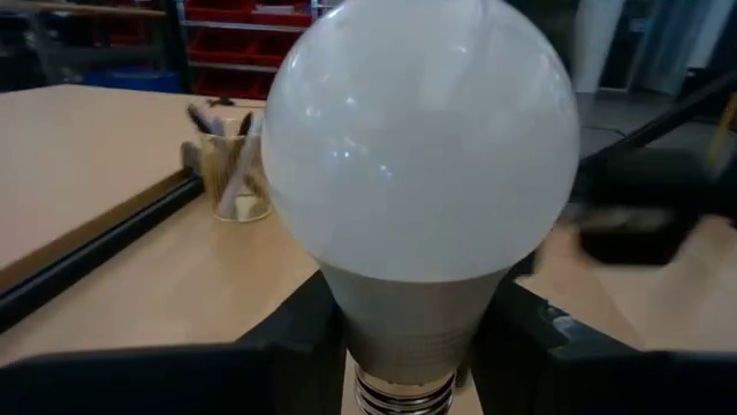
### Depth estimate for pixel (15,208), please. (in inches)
16.7

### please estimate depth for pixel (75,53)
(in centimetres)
277.3

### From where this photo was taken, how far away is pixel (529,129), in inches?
2.1

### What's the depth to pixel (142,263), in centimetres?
35.1

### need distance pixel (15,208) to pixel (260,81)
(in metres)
3.259

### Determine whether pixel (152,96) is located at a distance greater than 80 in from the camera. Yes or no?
no

